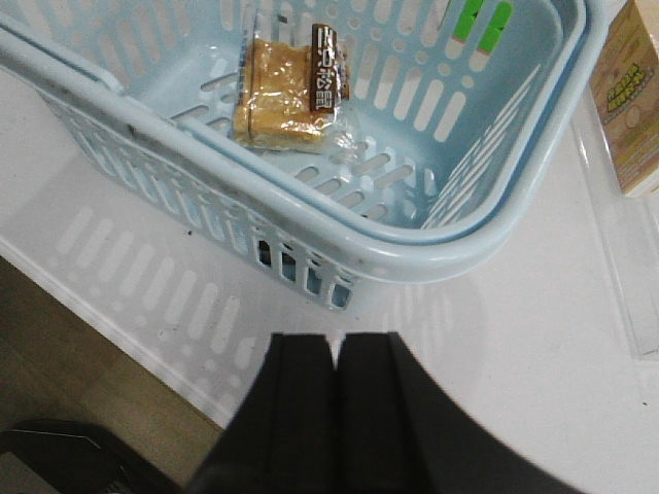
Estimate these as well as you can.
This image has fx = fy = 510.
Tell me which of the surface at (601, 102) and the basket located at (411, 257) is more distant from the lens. the surface at (601, 102)
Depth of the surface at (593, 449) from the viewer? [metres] 0.353 m
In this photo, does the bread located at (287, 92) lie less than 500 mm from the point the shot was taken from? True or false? true
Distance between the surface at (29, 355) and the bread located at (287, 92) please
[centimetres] 110.2 cm
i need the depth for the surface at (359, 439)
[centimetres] 7.9 cm
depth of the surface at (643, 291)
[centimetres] 41.1 cm
